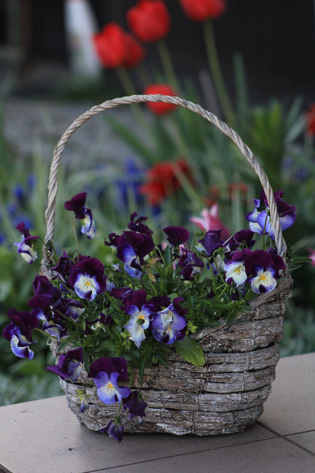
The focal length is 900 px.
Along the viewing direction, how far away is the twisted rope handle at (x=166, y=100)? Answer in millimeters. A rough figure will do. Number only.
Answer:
941
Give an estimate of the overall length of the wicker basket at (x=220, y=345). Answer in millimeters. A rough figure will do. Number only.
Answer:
361
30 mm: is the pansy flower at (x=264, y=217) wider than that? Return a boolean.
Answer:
true
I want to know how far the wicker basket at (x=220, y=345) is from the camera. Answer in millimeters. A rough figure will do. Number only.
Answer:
930
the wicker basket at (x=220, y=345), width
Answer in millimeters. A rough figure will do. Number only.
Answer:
239
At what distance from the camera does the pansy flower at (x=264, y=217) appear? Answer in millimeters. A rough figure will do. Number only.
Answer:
954
